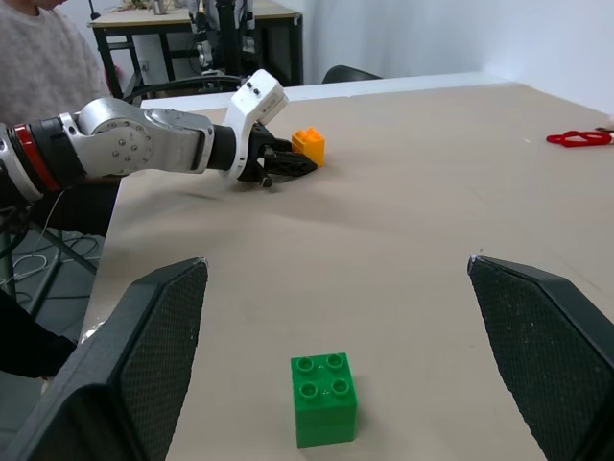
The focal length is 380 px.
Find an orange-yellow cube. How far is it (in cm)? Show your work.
Position in the image: (309, 146)
Edge pixels: (292, 146), (324, 146)
Apparent size = 324 - 292 = 32 px
Real size ≈ 4.0 cm
Depth = focal length × real size / apparent size = 380 × 4.0 / 32 = 47.5 cm
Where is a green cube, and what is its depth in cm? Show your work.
Position in the image: (324, 397)
Edge pixels: (294, 402), (356, 397)
Apparent size = √((356 - 294)² + (402 - 397)²) = 62 px
Real size ≈ 3.0 cm
Depth = focal length × real size / apparent size = 380 × 3.0 / 62 = 18.4 cm
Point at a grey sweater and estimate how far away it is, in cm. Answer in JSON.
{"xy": [37, 67], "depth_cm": 92.4}
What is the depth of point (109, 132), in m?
0.320
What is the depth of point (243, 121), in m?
0.396
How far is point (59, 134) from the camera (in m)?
0.309
